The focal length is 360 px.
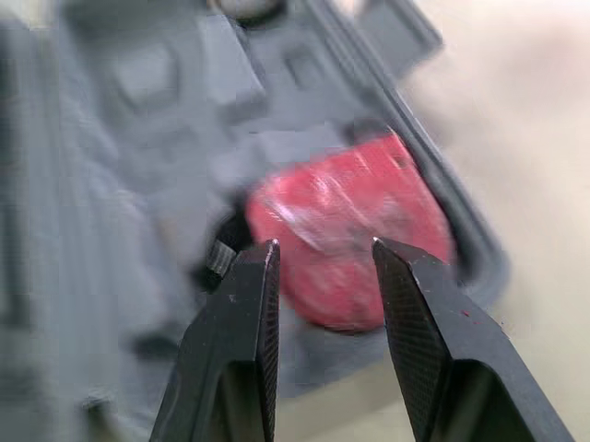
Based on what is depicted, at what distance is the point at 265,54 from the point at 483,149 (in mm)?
98

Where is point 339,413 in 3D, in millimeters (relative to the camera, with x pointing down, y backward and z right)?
(55, -104, 13)

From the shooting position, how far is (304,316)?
108 millimetres

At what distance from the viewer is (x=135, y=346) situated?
109 millimetres

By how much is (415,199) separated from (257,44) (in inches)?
4.00

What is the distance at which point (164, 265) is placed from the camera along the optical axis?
0.12 m

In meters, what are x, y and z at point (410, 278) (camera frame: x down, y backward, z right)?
(0.011, -0.072, 0.023)

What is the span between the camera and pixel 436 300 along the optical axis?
0.07 meters

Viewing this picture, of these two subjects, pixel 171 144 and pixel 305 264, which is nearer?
pixel 305 264

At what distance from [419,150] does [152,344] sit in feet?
0.35

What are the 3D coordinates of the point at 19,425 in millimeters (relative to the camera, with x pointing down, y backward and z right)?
(59, -104, -80)

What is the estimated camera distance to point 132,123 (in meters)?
0.15

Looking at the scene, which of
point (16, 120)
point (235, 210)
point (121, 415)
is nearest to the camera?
point (121, 415)

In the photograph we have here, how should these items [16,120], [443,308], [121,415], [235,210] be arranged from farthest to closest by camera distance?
[16,120]
[235,210]
[121,415]
[443,308]

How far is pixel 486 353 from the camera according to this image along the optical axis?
0.06 meters

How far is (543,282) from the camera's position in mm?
115

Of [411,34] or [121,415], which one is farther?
[411,34]

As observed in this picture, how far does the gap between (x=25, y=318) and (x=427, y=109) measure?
16.3 centimetres

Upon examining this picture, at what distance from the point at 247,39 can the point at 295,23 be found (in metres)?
0.02

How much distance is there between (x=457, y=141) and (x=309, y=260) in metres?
0.08

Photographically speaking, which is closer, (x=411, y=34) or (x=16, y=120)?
(x=411, y=34)

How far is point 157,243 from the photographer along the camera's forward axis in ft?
0.41

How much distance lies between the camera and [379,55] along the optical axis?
0.436 ft
